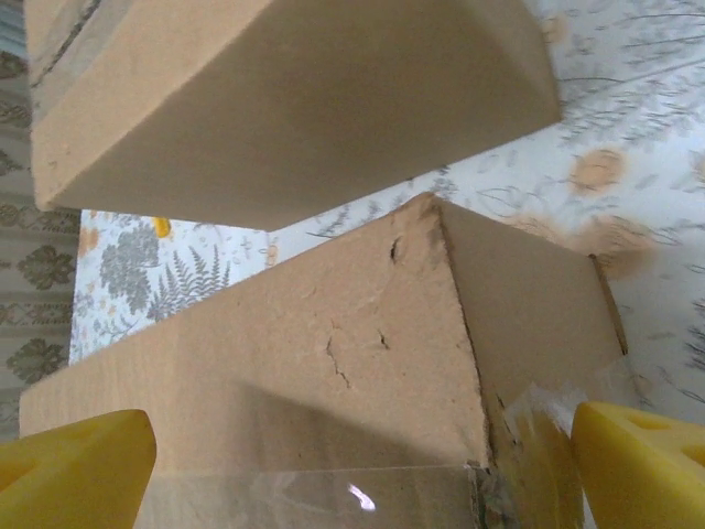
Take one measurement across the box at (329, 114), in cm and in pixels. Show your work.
Actual size ≈ 27.4 cm
Endpoints: (34, 114), (559, 114)
Apparent size = 559 − 34 = 525 px
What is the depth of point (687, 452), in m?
0.071
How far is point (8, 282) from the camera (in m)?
0.615
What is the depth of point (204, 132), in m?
0.174
